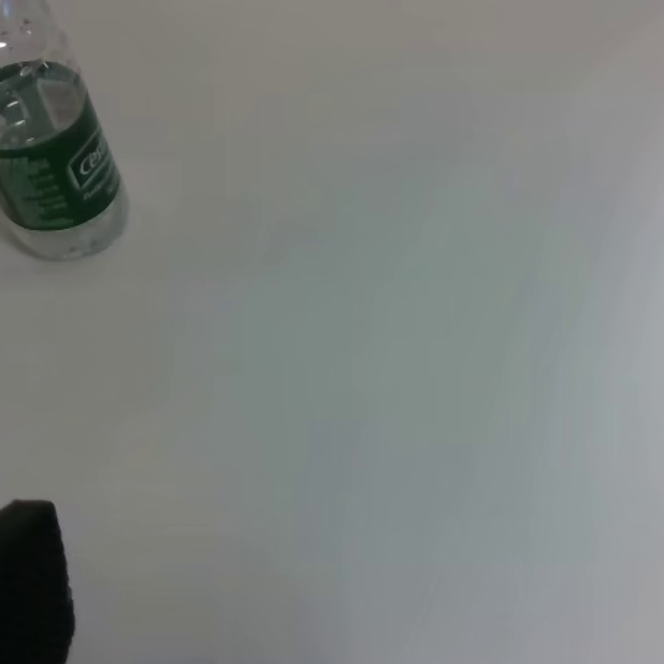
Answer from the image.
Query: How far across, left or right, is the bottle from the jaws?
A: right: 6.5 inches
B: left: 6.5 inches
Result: B
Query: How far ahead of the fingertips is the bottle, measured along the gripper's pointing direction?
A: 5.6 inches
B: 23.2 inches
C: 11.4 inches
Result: C
